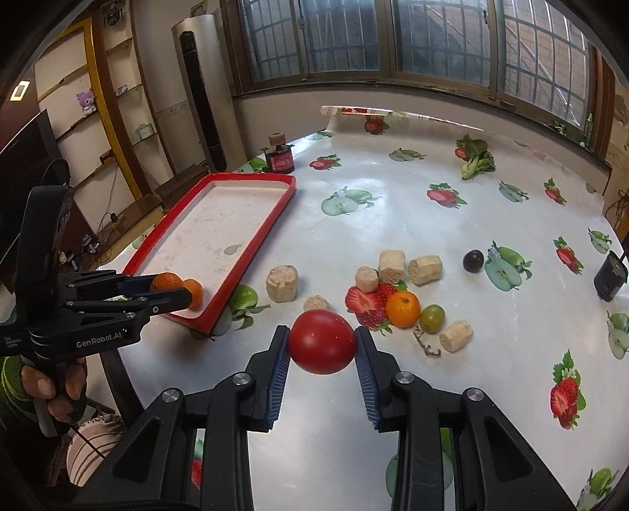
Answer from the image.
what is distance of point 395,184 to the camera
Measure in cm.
40.8

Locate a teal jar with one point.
Not found

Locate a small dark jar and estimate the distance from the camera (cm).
280,156, 45.1 cm

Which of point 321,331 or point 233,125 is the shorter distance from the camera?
point 321,331

